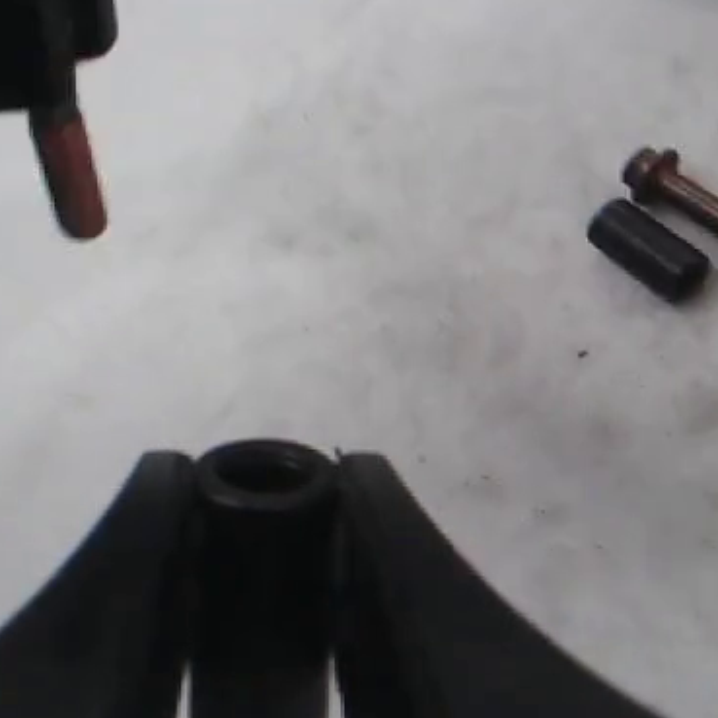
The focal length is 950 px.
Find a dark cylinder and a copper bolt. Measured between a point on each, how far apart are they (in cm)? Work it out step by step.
Dark cylinder: pixel (263, 493), depth ≈ 11.3 cm
Copper bolt: pixel (652, 178), depth ≈ 31.3 cm
Difference across the image ≈ 13.7 cm
Depth difference = 31.3 − 11.3 = 20.0 cm
Straight-line distance = √(difference across the image² + depth difference²) = √(13.7² + 20.0²) = 24.2 cm
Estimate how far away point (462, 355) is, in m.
0.323
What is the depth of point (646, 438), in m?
0.281
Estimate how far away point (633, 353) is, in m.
0.296
